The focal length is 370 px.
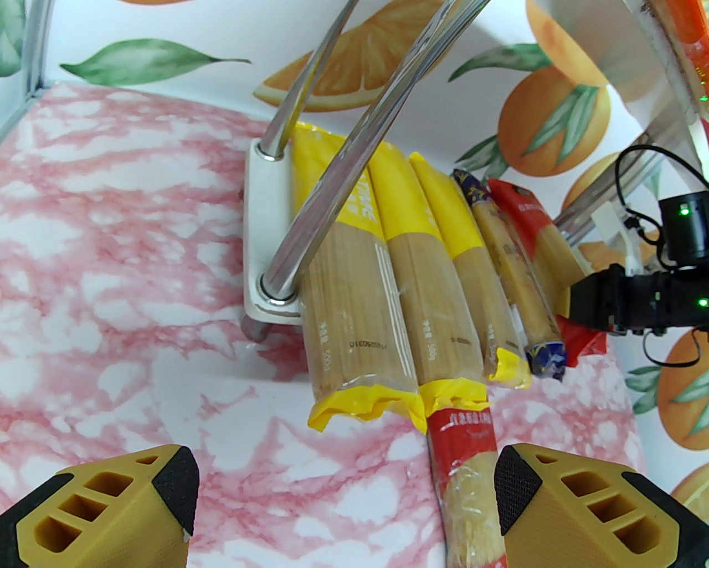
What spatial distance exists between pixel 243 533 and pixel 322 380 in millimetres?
131

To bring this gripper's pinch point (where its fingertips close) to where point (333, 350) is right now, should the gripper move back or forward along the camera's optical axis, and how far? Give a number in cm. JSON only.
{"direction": "forward", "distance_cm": 12.8}

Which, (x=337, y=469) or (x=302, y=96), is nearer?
(x=337, y=469)

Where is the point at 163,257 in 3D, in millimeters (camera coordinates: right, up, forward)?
(-160, 25, 304)

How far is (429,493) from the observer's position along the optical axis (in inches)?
11.49

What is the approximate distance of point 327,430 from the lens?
28.8 centimetres

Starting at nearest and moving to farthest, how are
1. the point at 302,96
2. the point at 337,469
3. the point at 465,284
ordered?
the point at 337,469, the point at 302,96, the point at 465,284

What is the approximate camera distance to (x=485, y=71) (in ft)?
1.581

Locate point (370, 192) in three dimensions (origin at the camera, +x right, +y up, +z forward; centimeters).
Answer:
(2.4, 8.6, 33.6)

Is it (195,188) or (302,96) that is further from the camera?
(195,188)

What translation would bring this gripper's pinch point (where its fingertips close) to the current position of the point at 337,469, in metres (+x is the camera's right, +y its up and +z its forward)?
(-0.001, -0.099, 0.180)

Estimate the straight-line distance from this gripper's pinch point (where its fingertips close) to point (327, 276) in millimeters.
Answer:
170

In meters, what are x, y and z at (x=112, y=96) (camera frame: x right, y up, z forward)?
(-0.319, 0.261, 0.383)

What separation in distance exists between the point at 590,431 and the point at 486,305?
367 mm

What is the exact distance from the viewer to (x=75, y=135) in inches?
12.62

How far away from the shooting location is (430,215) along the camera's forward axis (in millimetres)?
341

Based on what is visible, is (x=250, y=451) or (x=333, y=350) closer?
(x=333, y=350)

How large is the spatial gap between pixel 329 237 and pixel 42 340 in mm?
241

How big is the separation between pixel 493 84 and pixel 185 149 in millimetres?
472

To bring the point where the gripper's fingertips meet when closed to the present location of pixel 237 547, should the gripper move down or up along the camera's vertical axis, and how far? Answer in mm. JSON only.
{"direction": "down", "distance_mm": 136}

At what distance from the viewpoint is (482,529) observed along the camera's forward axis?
25.7 centimetres

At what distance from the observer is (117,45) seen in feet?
1.199

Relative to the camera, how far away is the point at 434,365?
0.823ft

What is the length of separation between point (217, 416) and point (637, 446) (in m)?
0.773

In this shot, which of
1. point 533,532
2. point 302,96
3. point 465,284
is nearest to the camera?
point 533,532

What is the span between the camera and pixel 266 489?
23.8 centimetres

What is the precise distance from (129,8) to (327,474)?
60.2 cm
